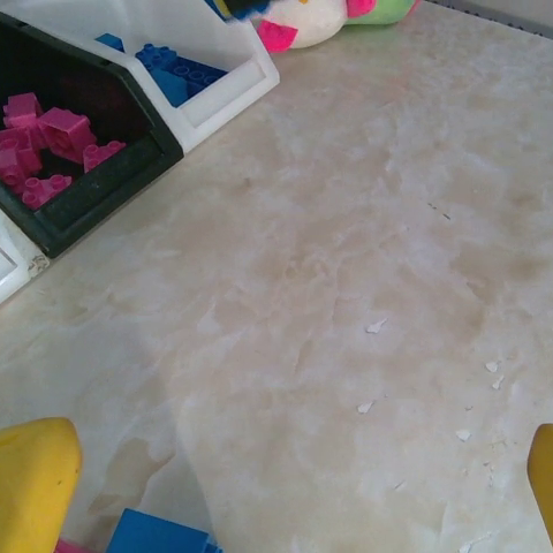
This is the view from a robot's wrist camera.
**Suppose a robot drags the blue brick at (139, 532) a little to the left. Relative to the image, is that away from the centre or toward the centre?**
away from the centre

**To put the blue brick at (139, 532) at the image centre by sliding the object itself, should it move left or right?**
right

